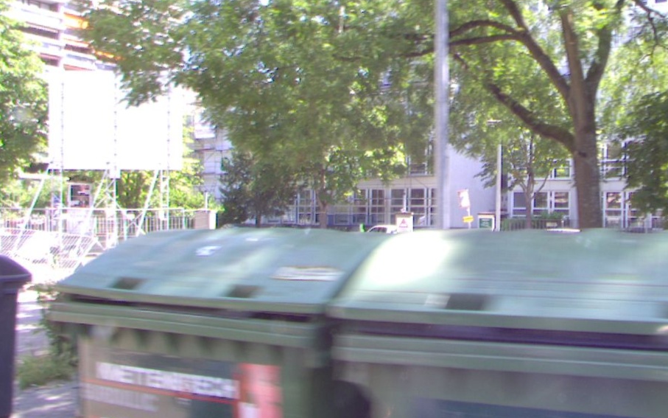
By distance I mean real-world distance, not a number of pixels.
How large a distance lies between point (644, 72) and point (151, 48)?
13556mm

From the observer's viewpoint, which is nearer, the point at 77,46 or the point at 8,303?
the point at 8,303

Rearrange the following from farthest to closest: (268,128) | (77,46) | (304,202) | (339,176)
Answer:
(304,202) > (339,176) > (268,128) > (77,46)

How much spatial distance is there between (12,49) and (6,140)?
13.1 feet

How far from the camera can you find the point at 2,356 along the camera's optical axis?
5.33 meters

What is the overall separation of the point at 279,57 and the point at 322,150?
7825 millimetres

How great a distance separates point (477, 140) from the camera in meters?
21.3

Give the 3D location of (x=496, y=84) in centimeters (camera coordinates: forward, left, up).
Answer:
(1573, -362, 267)

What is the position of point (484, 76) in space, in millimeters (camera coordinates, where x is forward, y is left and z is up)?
(17110, -3634, 3081)

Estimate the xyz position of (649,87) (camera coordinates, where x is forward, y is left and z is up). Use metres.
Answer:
(19.71, -9.11, 3.40)

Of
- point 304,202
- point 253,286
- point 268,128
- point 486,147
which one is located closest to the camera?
point 253,286

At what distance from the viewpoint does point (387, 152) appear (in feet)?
64.1

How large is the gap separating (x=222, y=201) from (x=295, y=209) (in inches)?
378

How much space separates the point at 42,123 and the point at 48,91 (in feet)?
4.45

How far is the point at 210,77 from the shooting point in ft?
37.3

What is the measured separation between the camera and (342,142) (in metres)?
19.4

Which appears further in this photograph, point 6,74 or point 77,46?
point 6,74

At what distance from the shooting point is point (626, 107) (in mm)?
19577

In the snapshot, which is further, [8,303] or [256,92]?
[256,92]

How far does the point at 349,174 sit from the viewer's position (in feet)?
162

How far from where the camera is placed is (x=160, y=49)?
9613mm

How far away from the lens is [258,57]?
1115cm

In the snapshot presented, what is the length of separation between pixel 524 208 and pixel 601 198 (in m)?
45.9
